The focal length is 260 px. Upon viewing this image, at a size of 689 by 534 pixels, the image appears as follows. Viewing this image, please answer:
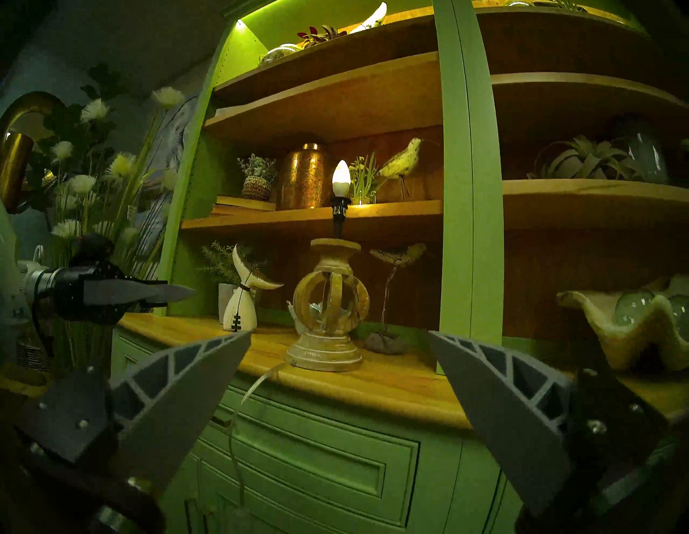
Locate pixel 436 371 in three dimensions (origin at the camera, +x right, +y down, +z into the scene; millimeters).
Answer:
(166, 184, 435)

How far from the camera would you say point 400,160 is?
669mm

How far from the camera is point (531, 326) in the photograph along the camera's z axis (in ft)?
1.957

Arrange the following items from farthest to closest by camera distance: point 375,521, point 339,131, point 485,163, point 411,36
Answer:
point 339,131
point 411,36
point 485,163
point 375,521

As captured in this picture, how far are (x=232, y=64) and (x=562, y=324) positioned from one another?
1.457 m

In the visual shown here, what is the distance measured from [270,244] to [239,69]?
78.4cm

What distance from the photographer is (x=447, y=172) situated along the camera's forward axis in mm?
478

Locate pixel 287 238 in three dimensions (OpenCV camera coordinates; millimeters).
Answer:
(-172, -87, 859)

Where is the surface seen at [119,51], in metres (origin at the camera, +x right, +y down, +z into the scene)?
(-1.609, -1.555, 1.376)

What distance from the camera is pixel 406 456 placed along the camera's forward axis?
12.18 inches

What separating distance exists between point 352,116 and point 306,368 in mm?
734

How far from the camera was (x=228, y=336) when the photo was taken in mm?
97

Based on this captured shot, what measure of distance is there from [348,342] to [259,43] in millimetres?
1402

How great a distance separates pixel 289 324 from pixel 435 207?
624 mm

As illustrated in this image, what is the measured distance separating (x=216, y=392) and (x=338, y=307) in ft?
1.134

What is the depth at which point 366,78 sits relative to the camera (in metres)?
0.618

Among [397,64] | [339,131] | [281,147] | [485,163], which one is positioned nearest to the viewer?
[485,163]

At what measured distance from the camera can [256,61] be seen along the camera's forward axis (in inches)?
42.76

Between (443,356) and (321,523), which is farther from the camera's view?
(321,523)

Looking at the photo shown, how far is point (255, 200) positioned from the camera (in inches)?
33.52

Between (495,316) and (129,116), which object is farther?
(129,116)

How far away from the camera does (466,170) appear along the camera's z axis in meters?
0.464

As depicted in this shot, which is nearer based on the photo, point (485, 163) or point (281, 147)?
point (485, 163)
